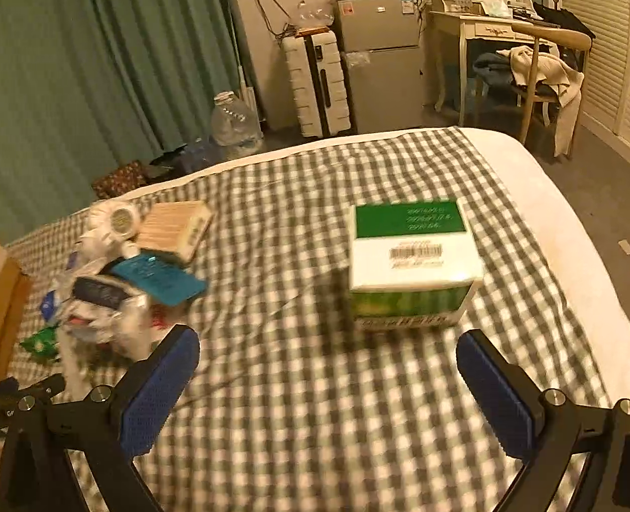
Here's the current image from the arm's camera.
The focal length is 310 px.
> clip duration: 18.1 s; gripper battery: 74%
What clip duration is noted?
18.1 s
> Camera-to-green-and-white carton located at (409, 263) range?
0.188 metres
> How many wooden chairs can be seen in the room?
One chair
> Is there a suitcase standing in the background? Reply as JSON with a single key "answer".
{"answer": "yes"}
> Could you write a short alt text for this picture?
A robot gripper's view of a checkered bed with a box and a pile of small items on it, in a lived-in room.
